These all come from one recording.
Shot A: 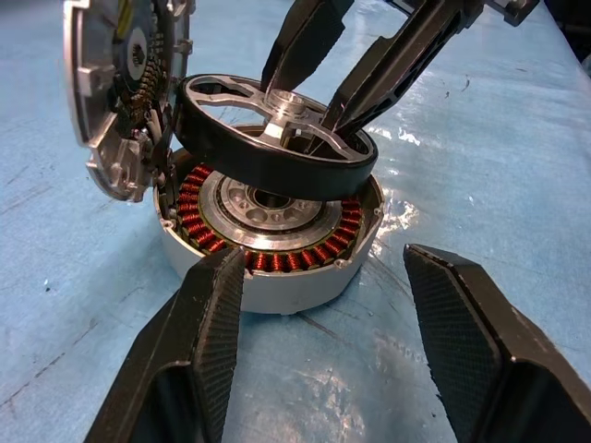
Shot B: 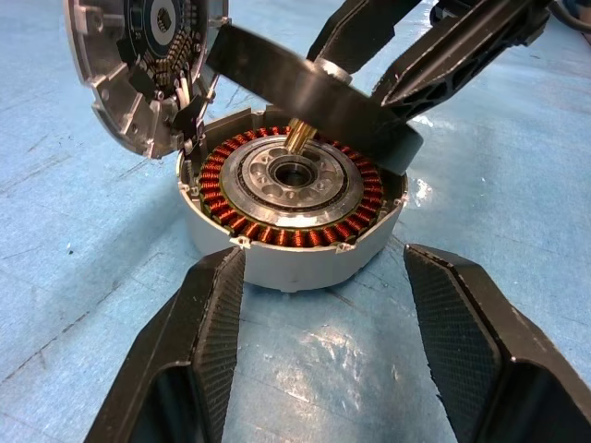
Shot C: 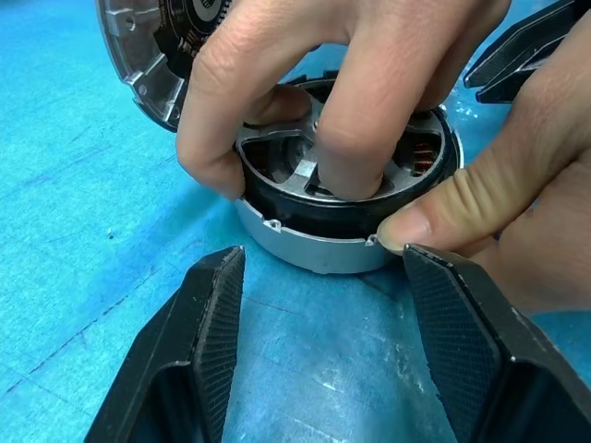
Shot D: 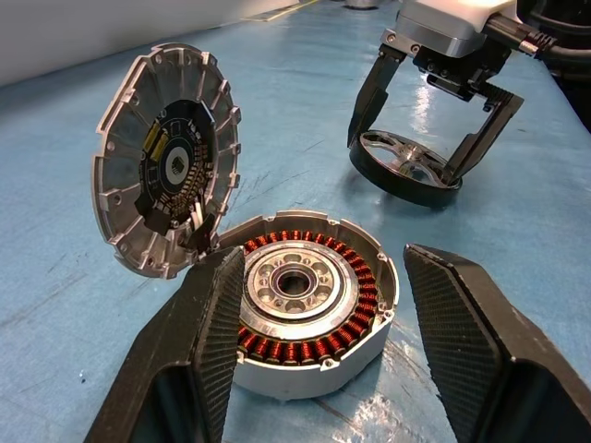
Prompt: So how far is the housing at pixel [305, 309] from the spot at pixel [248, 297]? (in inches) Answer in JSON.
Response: {"answer_in": 0.9}

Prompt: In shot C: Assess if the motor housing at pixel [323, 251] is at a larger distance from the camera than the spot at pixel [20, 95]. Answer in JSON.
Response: {"answer": false}

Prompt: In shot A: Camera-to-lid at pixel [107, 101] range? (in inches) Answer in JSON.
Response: {"answer_in": 3.4}

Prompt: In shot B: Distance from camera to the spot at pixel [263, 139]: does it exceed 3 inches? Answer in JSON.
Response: {"answer": true}

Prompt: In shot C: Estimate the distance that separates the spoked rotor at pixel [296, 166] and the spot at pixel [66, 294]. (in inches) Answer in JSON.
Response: {"answer_in": 3.9}

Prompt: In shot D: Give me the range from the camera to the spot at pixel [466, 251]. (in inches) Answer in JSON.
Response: {"answer_in": 8.1}

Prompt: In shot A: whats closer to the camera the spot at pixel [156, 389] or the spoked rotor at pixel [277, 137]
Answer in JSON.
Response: {"answer": "spot at pixel [156, 389]"}

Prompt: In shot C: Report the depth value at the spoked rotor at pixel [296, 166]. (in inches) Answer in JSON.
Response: {"answer_in": 5.4}

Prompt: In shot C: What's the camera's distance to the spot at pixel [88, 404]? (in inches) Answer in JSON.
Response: {"answer_in": 4.3}

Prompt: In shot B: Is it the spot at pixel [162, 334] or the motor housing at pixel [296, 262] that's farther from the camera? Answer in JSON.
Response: {"answer": "motor housing at pixel [296, 262]"}

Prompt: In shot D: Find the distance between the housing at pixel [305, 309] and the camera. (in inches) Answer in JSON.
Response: {"answer_in": 5.5}

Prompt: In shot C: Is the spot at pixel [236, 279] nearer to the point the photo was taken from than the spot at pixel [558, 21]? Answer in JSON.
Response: {"answer": true}

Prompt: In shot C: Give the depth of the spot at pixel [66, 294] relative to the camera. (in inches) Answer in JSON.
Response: {"answer_in": 5.4}

